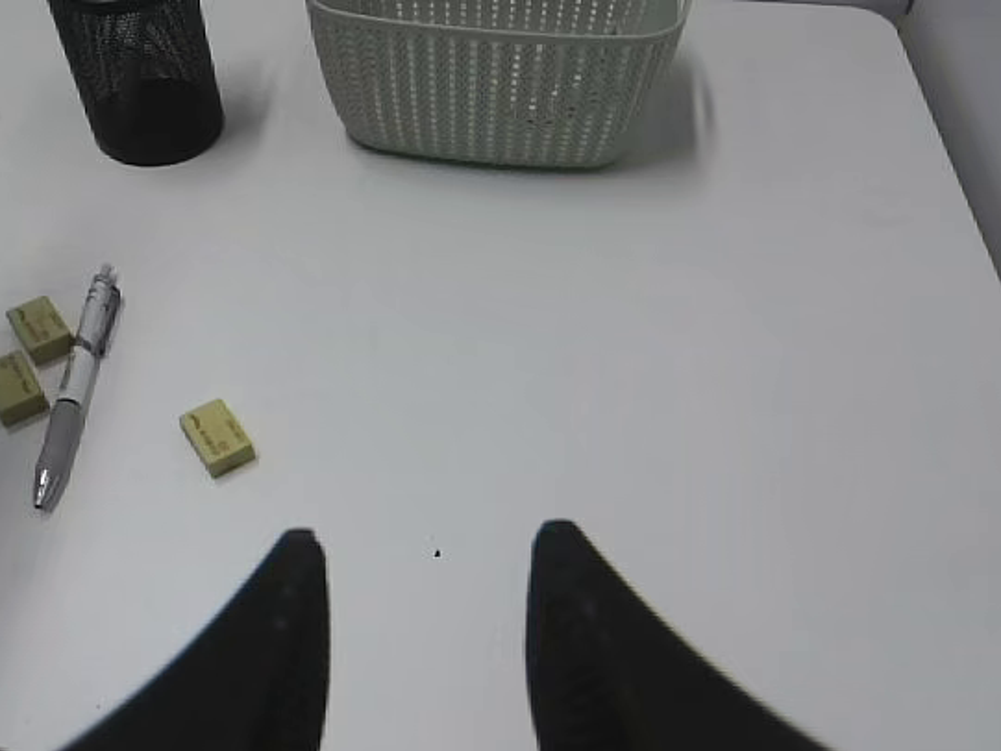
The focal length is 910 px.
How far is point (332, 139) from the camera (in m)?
0.533
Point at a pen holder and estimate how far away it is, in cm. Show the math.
Location: (137, 76)
Edge pixels: (78, 89), (212, 60)
Apparent span = √((212 - 78)² + (89 - 60)²) = 137 px
True span ≈ 7.3 cm
Distance from the camera = focal length × true span / apparent span = 910 × 7.3 / 137 = 48.5 cm
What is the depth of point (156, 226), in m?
0.484
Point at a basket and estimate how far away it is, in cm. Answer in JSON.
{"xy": [493, 84], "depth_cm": 46.4}
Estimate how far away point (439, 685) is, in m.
0.335
